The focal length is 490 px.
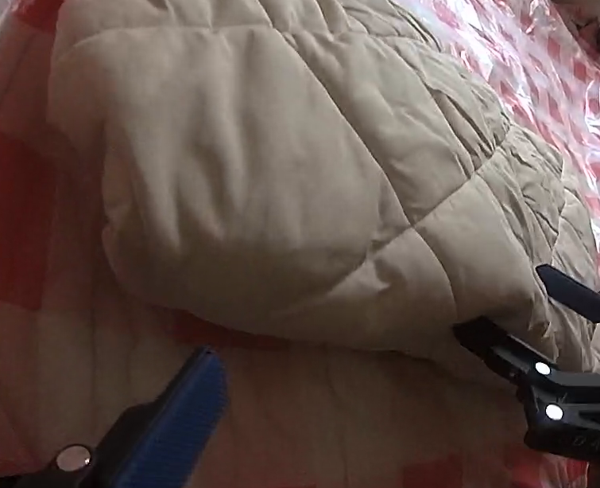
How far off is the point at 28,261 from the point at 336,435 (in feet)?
0.460

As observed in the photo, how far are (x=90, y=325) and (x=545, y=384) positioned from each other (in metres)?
0.175

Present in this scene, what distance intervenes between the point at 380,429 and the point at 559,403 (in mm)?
85

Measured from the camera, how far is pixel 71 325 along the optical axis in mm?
142

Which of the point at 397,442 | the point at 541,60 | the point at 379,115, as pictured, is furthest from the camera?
the point at 541,60

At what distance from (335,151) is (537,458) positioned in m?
0.279

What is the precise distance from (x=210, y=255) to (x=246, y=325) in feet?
0.125

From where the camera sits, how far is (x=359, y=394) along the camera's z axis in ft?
0.714

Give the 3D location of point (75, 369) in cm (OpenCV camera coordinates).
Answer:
(-7.2, 3.9, 13.9)

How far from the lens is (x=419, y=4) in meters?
0.542

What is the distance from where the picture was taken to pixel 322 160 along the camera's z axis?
16.7 cm

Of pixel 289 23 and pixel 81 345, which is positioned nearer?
pixel 81 345

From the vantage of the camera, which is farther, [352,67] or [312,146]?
[352,67]

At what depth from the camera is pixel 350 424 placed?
208mm

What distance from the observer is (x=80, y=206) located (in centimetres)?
15.5

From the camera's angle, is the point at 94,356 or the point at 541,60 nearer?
the point at 94,356

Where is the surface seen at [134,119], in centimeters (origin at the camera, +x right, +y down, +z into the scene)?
(-4.9, -3.4, 13.2)

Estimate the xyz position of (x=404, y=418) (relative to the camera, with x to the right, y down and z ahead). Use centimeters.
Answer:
(4.9, 8.8, 23.3)

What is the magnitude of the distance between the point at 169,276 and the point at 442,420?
0.596 ft

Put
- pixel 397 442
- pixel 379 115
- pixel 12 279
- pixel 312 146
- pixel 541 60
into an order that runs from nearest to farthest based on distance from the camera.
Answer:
pixel 12 279, pixel 312 146, pixel 379 115, pixel 397 442, pixel 541 60

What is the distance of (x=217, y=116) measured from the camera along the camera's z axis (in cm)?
14.8

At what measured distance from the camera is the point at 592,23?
4.079 ft

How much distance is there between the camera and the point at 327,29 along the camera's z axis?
0.202m
